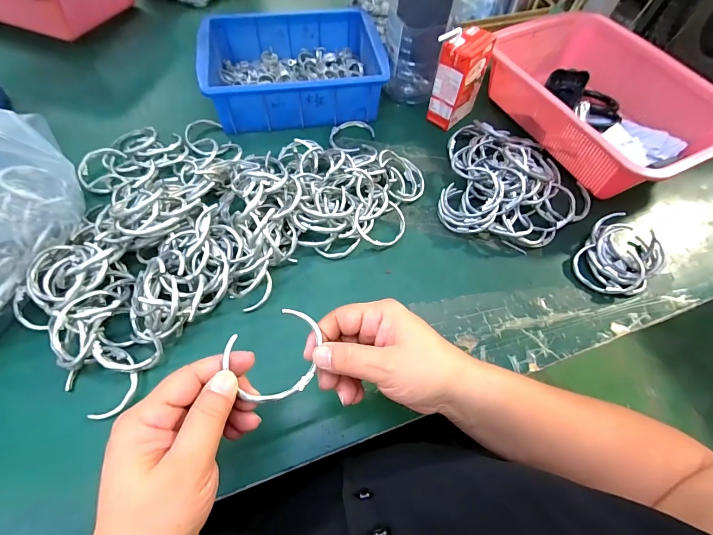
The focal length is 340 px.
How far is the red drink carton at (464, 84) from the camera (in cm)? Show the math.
Edges: (471, 26), (445, 130)
Actual size ≈ 14.9 cm
Size in pixels = √((471 − 445)² + (130 − 26)²) = 107 px
Depth = focal length × actual size ÷ size in pixels = 340 × 14.9 ÷ 107 = 47.3 cm
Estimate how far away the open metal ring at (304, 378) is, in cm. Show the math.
Edges: (223, 370), (316, 322)
Actual size ≈ 7.1 cm
Size in pixels = √((316 − 223)² + (370 − 322)²) = 105 px
Depth = focal length × actual size ÷ size in pixels = 340 × 7.1 ÷ 105 = 23.0 cm
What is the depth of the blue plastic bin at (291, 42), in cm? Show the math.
Edges: (196, 76), (389, 65)
Actual size ≈ 28.2 cm
Size in pixels = √((389 − 196)² + (76 − 65)²) = 193 px
Depth = focal length × actual size ÷ size in pixels = 340 × 28.2 ÷ 193 = 49.7 cm
